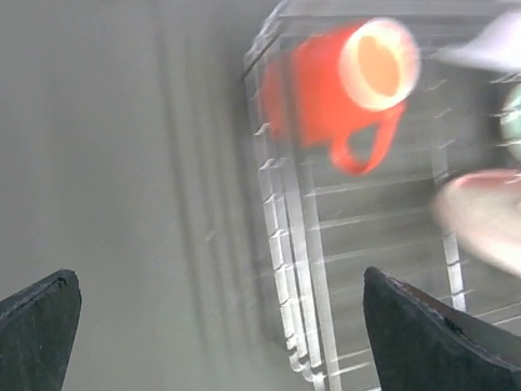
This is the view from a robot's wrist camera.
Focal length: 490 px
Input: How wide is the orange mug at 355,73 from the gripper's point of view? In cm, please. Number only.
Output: 9.6
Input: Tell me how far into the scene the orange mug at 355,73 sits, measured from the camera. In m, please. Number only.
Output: 0.327
